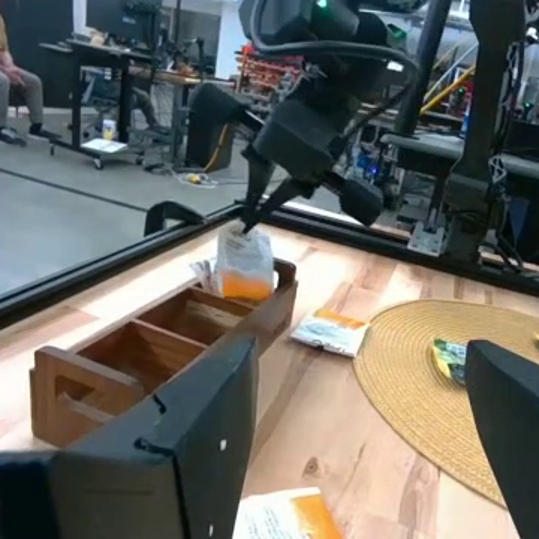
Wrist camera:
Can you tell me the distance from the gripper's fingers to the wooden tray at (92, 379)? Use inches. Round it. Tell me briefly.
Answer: approx 10 inches
